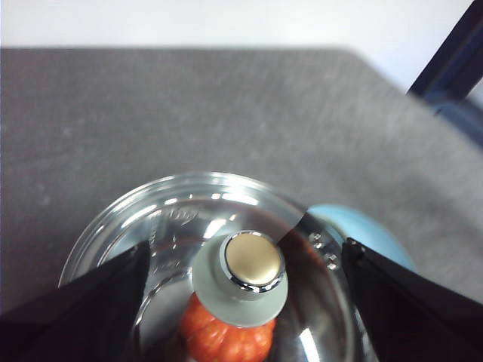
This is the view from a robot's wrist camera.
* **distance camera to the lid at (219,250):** 23 cm.
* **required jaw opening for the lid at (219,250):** 6 cm.
